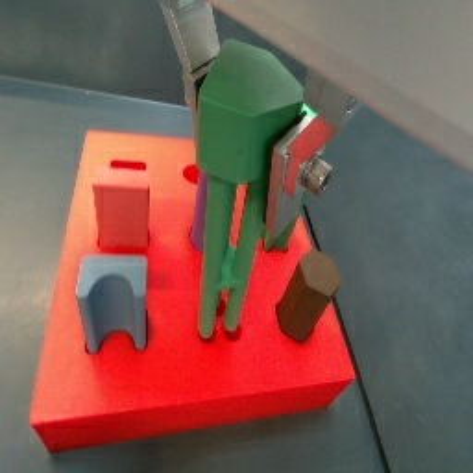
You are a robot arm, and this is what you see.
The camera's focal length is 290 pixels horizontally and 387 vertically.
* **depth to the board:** 0.198 m
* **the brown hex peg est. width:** 0.030 m
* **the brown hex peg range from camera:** 0.206 m
